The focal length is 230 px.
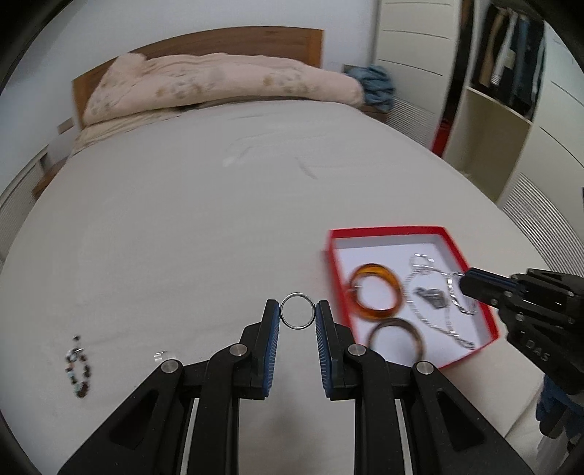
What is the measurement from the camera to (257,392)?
6.1 centimetres

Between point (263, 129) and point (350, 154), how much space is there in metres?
0.31

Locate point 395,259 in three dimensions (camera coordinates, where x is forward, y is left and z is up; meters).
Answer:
(0.313, -0.147, -0.016)

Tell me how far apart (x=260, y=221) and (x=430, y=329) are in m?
0.30

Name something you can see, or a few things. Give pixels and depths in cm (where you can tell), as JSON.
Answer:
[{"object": "silver chain", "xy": [431, 321]}, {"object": "small ring", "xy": [160, 353]}, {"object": "white bed sheet", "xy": [183, 219], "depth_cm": 35.8}, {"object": "folded beige quilt", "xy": [219, 84], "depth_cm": 83.5}, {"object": "plain silver ring", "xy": [298, 327]}, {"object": "brown bangle", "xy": [414, 330]}]

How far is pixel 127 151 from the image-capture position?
0.60 meters

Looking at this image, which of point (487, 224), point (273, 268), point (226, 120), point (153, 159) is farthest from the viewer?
point (226, 120)

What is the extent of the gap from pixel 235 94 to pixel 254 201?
2.902 ft

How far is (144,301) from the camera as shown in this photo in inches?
9.82

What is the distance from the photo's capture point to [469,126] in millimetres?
1004

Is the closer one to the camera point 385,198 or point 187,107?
point 385,198

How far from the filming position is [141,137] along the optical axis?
0.69 meters

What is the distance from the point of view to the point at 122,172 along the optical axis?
49.2 centimetres

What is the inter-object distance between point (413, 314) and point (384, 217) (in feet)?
0.63

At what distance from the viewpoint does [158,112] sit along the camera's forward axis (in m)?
0.83

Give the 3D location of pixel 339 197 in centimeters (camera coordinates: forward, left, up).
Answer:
(41.6, -8.1, 9.8)

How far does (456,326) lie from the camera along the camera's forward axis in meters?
0.24

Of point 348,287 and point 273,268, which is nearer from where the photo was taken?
point 348,287
